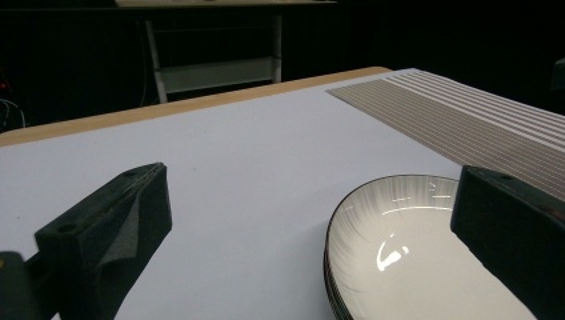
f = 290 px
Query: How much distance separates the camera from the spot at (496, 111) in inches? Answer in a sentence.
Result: I'd estimate 19.1 inches.
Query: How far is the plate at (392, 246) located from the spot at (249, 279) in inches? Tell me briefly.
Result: Just about 4.6 inches.
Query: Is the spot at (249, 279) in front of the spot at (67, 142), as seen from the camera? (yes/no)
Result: yes
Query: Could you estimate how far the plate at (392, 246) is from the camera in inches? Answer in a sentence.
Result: It's about 9.3 inches away.
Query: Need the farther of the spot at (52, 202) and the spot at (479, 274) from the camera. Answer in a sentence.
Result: The spot at (52, 202) is farther.
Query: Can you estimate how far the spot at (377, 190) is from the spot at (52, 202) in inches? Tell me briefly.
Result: Straight line: 12.0 inches.
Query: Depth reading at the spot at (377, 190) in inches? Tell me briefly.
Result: About 9.8 inches.
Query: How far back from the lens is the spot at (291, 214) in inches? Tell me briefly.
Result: Roughly 10.9 inches from the viewpoint.
